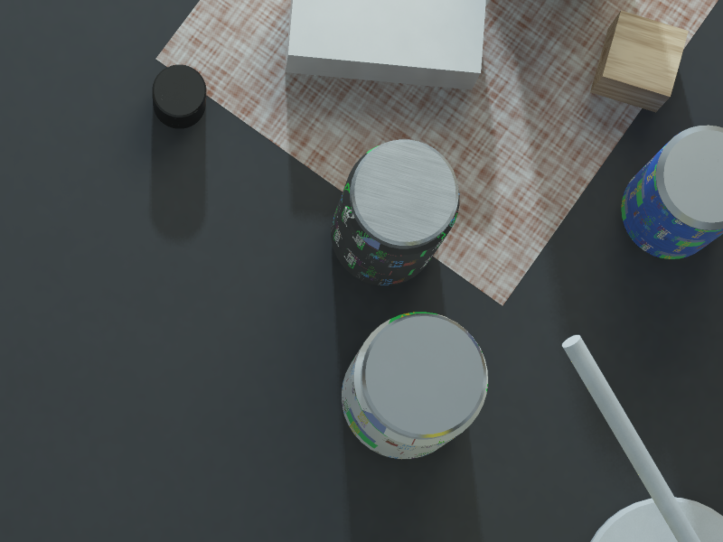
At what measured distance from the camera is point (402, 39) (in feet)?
4.897

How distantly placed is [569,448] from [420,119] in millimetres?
239

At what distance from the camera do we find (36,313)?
1.495m

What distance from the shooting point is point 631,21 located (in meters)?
1.508

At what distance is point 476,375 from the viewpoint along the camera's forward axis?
1.373m

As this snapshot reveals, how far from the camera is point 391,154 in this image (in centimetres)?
137.4

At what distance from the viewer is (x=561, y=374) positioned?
59.67 inches

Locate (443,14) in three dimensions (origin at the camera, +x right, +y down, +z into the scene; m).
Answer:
(0.053, -0.166, 1.497)

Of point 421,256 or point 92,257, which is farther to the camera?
point 92,257

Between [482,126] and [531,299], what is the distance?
121 mm

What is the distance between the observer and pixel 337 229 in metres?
1.458

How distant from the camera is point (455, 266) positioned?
4.990 ft

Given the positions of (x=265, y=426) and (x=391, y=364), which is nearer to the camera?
(x=391, y=364)

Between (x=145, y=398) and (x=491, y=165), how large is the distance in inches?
10.87

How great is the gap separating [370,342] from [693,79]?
0.324 metres

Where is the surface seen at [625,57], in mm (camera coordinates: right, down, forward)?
(172, -139, 1504)
